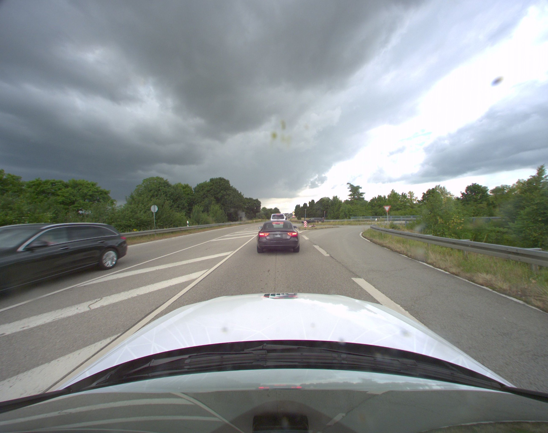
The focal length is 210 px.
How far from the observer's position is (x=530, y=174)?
81.4ft

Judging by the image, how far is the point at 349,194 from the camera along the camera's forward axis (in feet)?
182

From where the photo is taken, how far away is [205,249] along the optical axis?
33.1 ft

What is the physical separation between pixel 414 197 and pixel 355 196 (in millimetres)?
25993

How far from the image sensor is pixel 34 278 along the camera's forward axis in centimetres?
436

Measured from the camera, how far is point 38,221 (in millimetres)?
9424

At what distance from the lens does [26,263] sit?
14.4 ft

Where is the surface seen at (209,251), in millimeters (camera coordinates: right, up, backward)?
(-3192, -1649, -9556)

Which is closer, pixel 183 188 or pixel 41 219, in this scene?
pixel 41 219

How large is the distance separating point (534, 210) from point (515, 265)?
1156 centimetres

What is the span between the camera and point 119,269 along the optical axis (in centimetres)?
635

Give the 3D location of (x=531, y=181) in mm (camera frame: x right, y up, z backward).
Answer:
(29788, 3874, -24092)

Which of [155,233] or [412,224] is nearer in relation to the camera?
[155,233]

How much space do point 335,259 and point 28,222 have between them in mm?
13251

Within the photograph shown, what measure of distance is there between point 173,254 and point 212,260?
8.72 feet

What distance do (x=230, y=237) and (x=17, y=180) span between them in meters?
31.0

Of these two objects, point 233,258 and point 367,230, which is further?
point 367,230

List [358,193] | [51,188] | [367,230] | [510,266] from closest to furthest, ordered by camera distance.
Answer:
[510,266] < [367,230] < [51,188] < [358,193]

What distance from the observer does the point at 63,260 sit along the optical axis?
195 inches

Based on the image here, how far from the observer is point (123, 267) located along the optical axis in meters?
6.57

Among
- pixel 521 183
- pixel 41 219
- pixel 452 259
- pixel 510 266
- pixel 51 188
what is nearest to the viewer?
pixel 510 266

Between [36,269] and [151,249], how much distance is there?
6.03 meters

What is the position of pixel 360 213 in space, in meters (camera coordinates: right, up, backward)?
(19.53, 0.52, -48.66)
